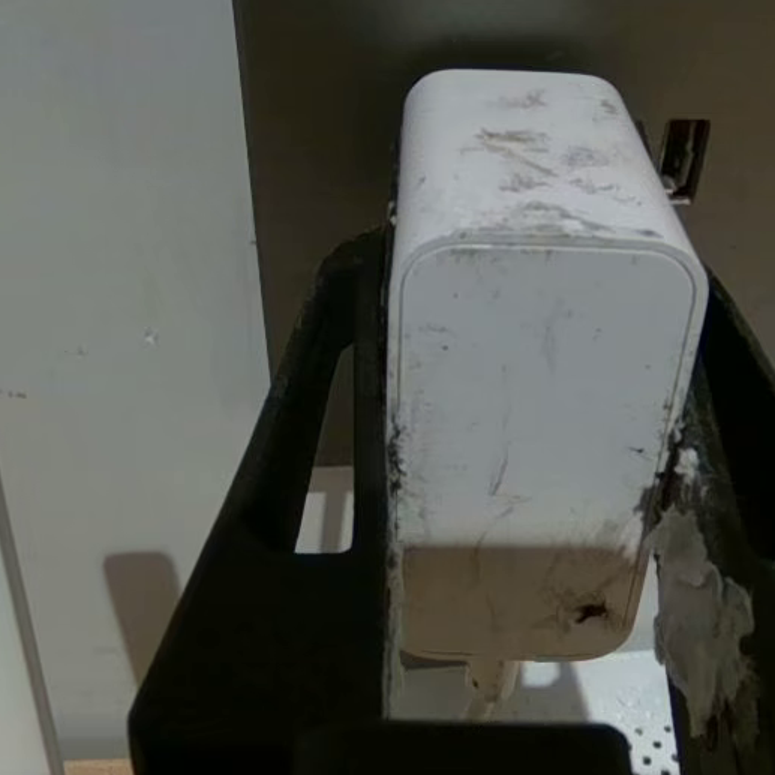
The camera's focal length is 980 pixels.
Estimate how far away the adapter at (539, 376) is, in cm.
9.4
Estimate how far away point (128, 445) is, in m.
0.177
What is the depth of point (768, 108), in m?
0.130
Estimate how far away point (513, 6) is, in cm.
11.9
